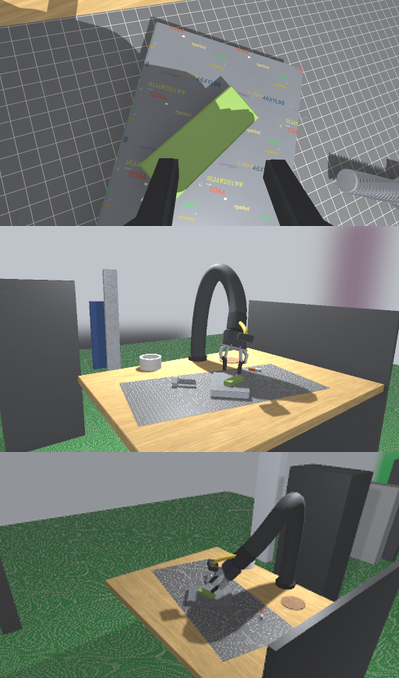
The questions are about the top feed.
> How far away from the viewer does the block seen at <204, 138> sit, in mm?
129 mm
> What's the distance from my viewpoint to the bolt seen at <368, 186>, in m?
0.166 m
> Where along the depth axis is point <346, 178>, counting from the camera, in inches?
6.8 in
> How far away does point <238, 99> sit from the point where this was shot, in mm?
139 mm
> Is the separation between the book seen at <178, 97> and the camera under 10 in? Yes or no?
Yes
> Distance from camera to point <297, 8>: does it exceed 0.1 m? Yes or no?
Yes
